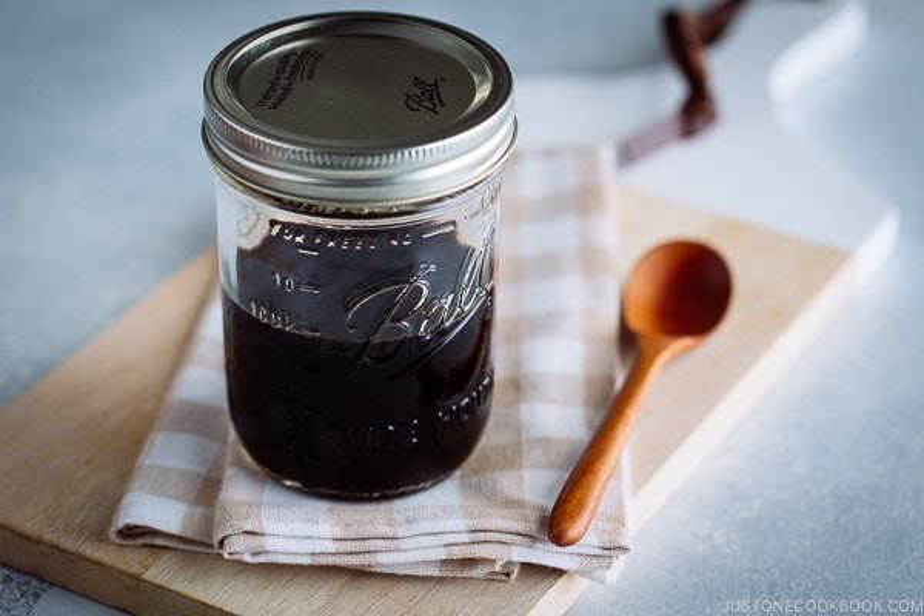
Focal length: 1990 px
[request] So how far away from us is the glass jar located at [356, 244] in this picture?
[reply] around 55.3 centimeters
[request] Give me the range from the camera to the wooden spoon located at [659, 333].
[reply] around 68.4 centimeters
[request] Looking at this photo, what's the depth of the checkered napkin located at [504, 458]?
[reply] around 62.6 centimeters
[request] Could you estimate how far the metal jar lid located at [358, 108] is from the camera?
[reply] around 55.8 centimeters
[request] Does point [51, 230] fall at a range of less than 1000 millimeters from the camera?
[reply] yep
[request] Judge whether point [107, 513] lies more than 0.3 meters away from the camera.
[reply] yep
